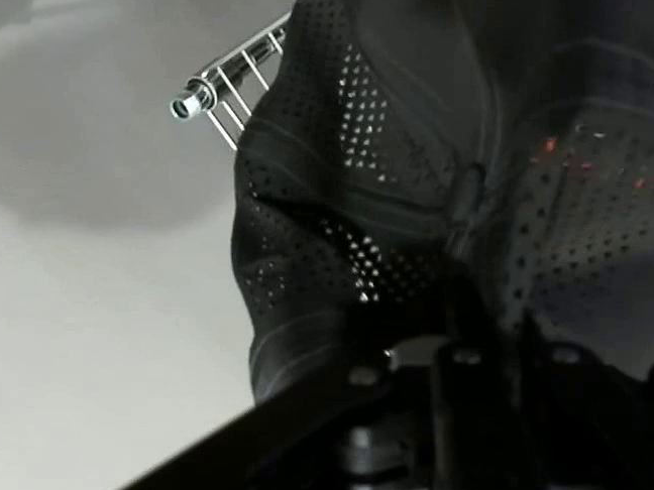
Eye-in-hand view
What's the range from the camera to point (172,82), in centimetres? Answer: 97.4 centimetres
What's the distance from my viewpoint to point (632,262), in centimetres? Answer: 16.0 centimetres
which is deeper point (238,16) or point (52,436) Answer: point (238,16)
Give me the depth of point (450,408). Measure in centimetres. Answer: 10.5 centimetres
